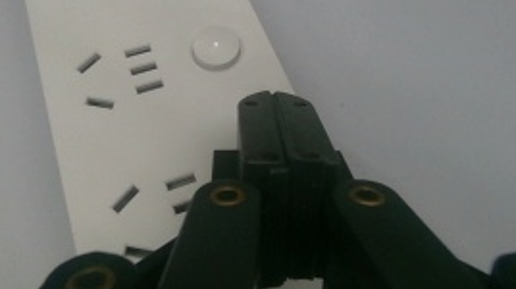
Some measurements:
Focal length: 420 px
Q: Which side edge, right or left, could the white power strip reach only after the longer sideways trip?
A: right
Q: As a diptych made by cutting this image in two, which panel omits the white power strip, left or right?
A: right
